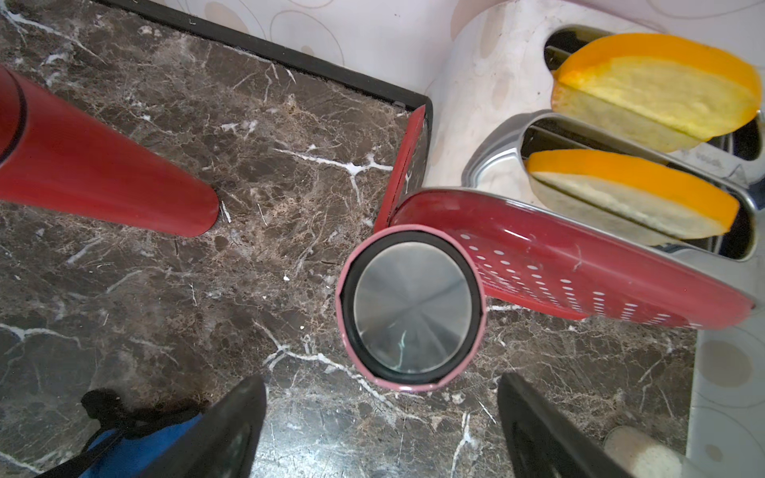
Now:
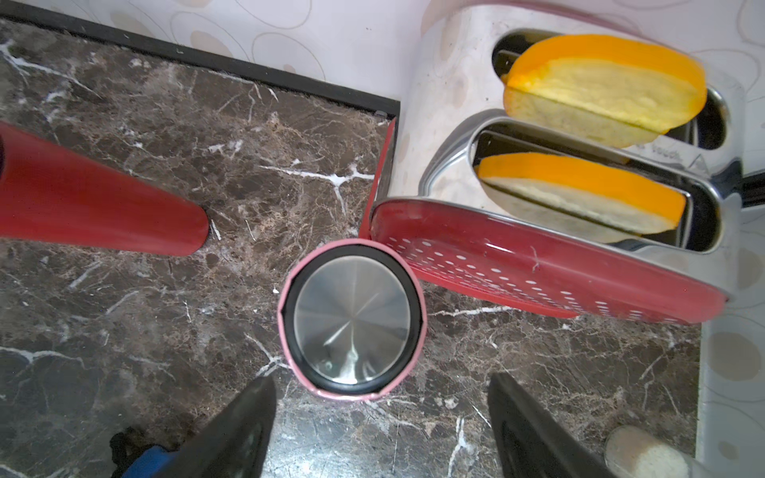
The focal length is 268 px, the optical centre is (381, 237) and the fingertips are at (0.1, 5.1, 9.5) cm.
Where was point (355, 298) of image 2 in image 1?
[418, 286]
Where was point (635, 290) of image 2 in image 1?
[670, 294]
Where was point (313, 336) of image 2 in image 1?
[373, 321]
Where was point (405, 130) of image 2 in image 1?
[445, 119]
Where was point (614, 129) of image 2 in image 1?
[660, 133]
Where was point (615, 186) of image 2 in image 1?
[677, 188]
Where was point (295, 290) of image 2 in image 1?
[355, 273]
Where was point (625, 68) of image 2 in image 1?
[690, 70]
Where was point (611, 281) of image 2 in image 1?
[648, 284]
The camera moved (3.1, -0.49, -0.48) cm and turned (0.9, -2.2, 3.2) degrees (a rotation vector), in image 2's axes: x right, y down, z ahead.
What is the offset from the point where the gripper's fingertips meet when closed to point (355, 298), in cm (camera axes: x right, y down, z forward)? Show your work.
Match in image 1: (418, 286)
Lens distortion: small
Without the rotation = (418, 286) rotated by (-0.9, 2.2, -3.2) degrees = (431, 288)
Parallax in x = 431 − 355 = 76 px
Pixels from centre = 431 − 381 = 50 px
Depth = (focal length × move right − pixels from centre × move ahead) ÷ parallax = (268 × 3.1 − 50 × (-0.48)) ÷ 76 = (830.8 − (-24)) ÷ 76 = 854.8 ÷ 76 = 11.2 cm
Right of the camera = (x − centre x) × depth ÷ focal length = (355 − 381) × 11.2 ÷ 268 = -1.1 cm
Down from the camera = (y − centre y) × depth ÷ focal length = (298 − 237) × 11.2 ÷ 268 = 2.5 cm
From the fingertips = (right, down, depth) − fingertips = (-1.1, 2.5, 11.2) − (0.1, 5.1, 9.5) = (-1.2, -2.6, 1.7) cm
Would closing now pinch that exact spot? no
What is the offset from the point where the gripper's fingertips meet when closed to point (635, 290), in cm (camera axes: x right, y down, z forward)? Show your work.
Match in image 1: (670, 294)
Lens distortion: small
Without the rotation = (670, 294) rotated by (-0.9, 2.2, -3.2) degrees = (697, 284)
Parallax in x = 697 − 635 = 62 px
Pixels from centre = 697 − 381 = 316 px
Depth = (focal length × move right − pixels from centre × move ahead) ÷ parallax = (268 × 3.1 − 316 × (-0.48)) ÷ 62 = (830.8 − (-151.68)) ÷ 62 = 982.48 ÷ 62 = 15.8 cm
Right of the camera ≈ 15.0 cm
Down from the camera ≈ 2.9 cm
From the fingertips = (right, down, depth) − fingertips = (15.0, 2.9, 15.8) − (0.1, 5.1, 9.5) = (14.9, -2.2, 6.3) cm
Would closing now pinch that exact spot? no
